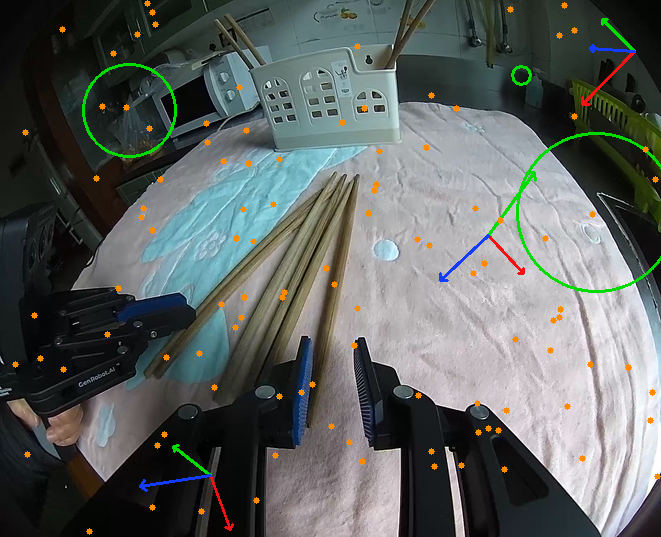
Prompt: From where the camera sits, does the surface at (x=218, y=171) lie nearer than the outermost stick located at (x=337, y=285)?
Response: No.

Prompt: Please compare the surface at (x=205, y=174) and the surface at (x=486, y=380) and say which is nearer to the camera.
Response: The surface at (x=486, y=380).

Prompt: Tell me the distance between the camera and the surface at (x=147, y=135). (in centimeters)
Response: 82.8cm.

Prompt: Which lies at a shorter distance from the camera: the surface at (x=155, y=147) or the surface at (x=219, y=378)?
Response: The surface at (x=219, y=378).

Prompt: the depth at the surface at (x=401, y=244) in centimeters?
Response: 19.0cm.

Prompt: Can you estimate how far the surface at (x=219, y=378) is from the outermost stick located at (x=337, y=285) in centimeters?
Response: 10.3cm.

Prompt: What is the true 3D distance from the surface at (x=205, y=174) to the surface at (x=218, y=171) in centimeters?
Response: 2.7cm.

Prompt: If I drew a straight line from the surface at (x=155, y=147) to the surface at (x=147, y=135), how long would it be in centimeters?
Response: 14.9cm.

